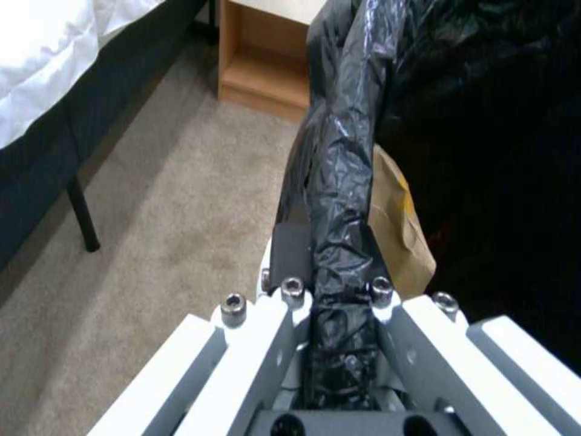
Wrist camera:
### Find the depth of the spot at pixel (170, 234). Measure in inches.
approx. 28.2 in

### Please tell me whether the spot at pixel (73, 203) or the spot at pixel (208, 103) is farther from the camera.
the spot at pixel (208, 103)

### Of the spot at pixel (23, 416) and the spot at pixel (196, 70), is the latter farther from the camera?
yes

